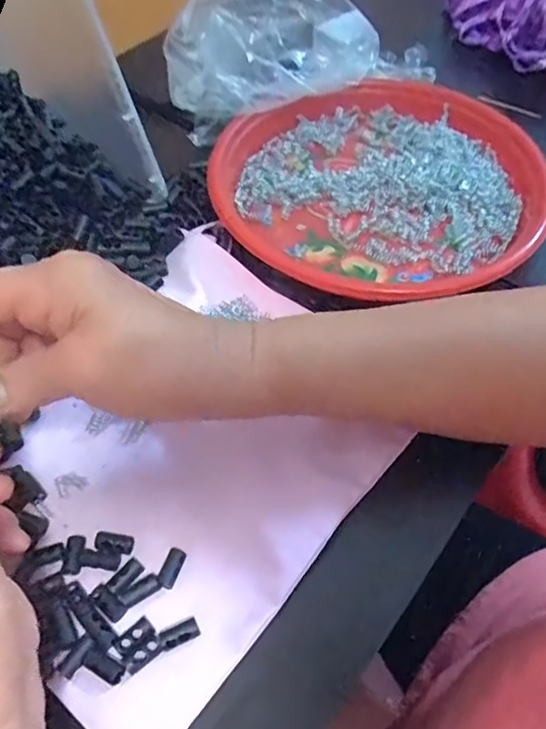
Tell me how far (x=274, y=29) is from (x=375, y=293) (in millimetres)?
297

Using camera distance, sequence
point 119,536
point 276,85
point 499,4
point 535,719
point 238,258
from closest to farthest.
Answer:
1. point 535,719
2. point 119,536
3. point 238,258
4. point 276,85
5. point 499,4

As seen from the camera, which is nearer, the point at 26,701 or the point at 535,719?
the point at 26,701

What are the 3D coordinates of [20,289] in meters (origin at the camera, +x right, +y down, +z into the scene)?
(-0.099, -0.029, 0.233)

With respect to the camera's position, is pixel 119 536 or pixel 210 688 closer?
pixel 210 688

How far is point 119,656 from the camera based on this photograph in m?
0.259

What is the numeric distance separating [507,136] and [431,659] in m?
0.409

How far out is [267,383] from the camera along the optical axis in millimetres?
251

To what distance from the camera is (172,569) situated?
282mm

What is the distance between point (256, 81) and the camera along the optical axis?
456 millimetres

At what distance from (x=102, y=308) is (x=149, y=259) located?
0.186 metres

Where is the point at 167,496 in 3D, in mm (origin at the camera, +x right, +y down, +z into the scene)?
(-57, 71, 308)

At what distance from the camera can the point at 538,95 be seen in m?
0.583

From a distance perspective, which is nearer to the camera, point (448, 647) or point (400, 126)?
point (448, 647)

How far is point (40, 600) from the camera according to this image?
27.6cm

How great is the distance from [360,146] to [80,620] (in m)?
0.392

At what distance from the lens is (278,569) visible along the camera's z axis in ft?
0.899

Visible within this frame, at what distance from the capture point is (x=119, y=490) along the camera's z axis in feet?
1.030

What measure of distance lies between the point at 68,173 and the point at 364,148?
0.737ft

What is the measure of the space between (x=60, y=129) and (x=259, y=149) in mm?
146

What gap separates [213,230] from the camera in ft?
1.365

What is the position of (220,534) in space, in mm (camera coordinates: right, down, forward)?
(-27, 87, 291)

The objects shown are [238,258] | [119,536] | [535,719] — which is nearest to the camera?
[535,719]
